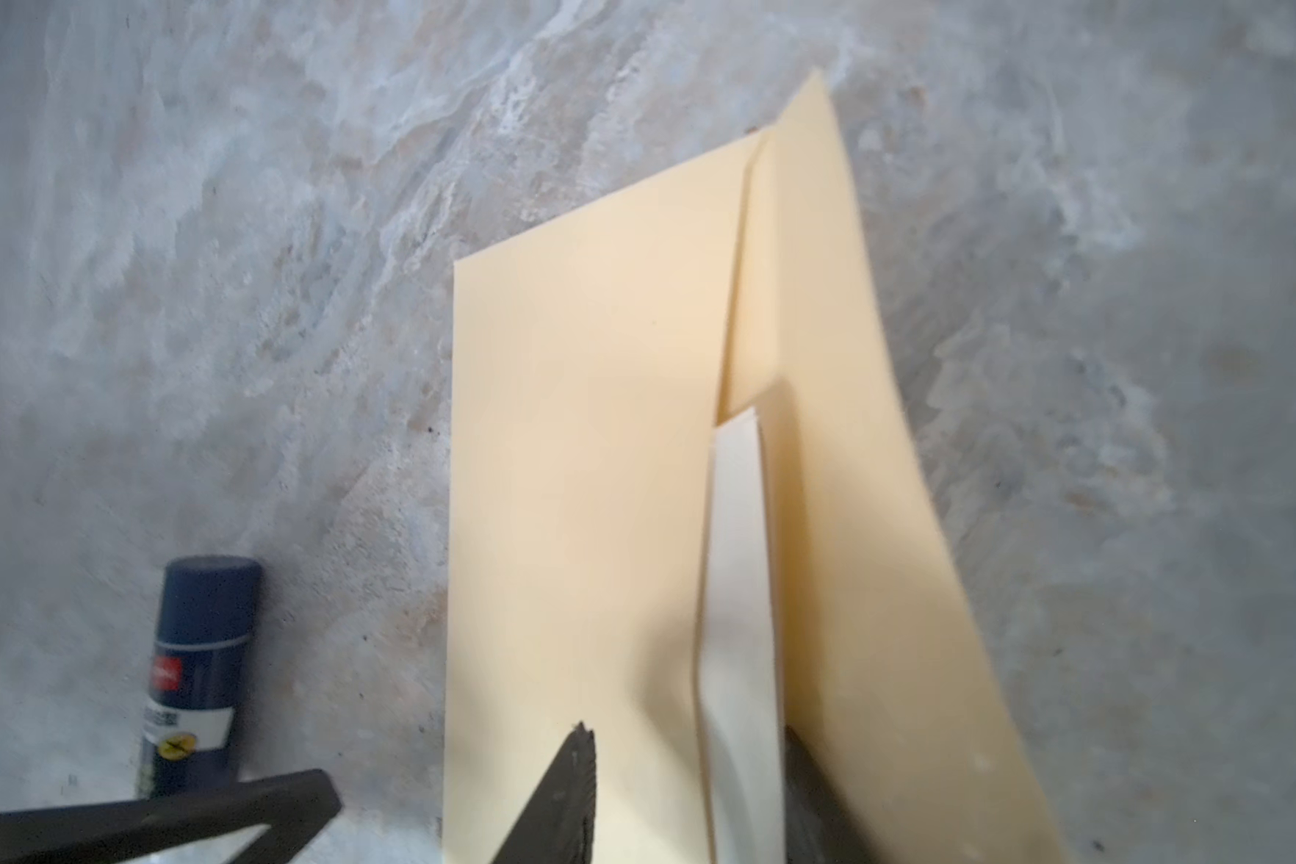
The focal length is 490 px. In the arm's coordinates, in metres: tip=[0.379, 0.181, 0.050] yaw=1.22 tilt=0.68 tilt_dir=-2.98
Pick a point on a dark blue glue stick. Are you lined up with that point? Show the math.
Dark blue glue stick: at (199, 671)
Spot straight below the gripper: (712, 716)
Offset right in the picture ≈ -0.181 m
Offset up in the picture ≈ -0.003 m
Picture right, in the arm's axes = (cos(yaw), sin(yaw)) = (cos(1.22), sin(1.22)) = (0.344, 0.939)
Picture up, in the arm's axes = (-sin(yaw), cos(yaw)) = (-0.939, 0.344)
Move = offset right * picture right + offset up * picture up = -0.181 * (0.344, 0.939) + (-0.003) * (-0.939, 0.344) = (-0.059, -0.171) m
New position = tip + move = (0.379, 0.181) + (-0.059, -0.171) = (0.320, 0.010) m
Length of the move = sqrt((-0.059)^2 + (-0.171)^2) = 0.181 m
Lined up (within 0.02 m)? 0.181 >= 0.02, so no
